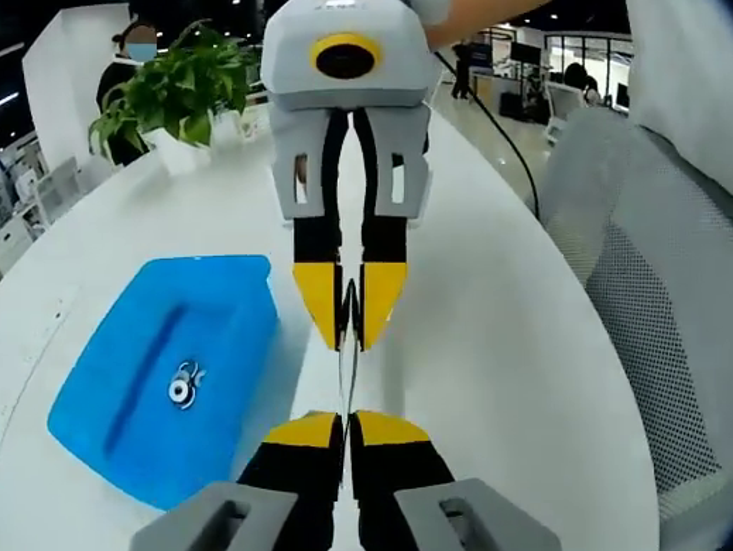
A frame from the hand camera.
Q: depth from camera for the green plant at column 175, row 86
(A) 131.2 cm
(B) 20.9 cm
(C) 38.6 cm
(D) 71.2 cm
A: C
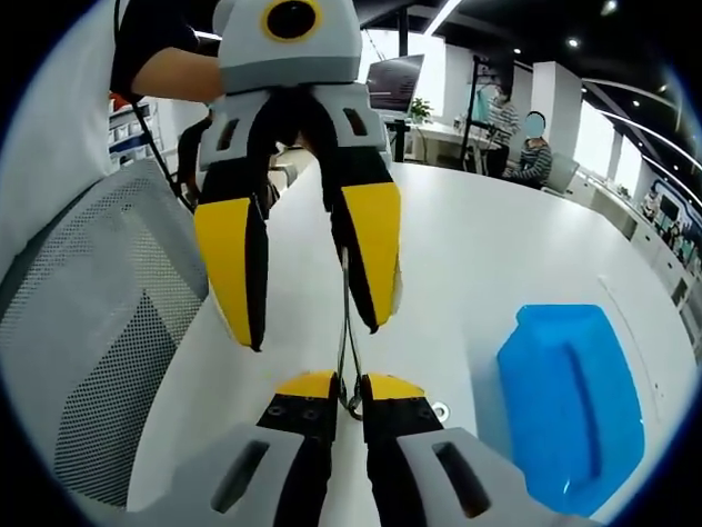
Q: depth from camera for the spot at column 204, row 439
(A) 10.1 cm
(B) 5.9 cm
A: A
